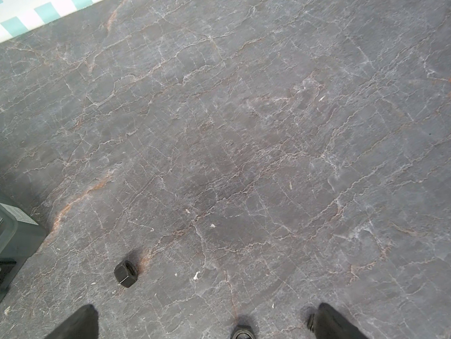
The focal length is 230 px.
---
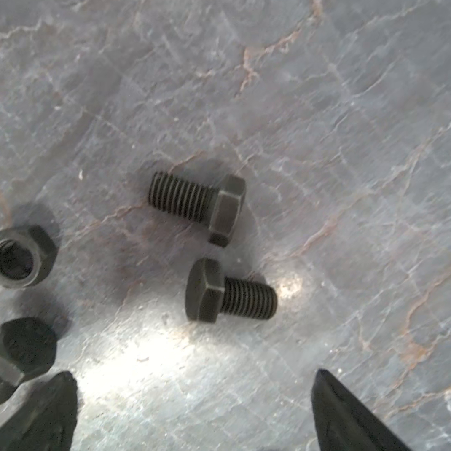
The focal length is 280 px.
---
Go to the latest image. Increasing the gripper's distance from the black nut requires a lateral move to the right.
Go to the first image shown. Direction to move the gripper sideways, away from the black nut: right.
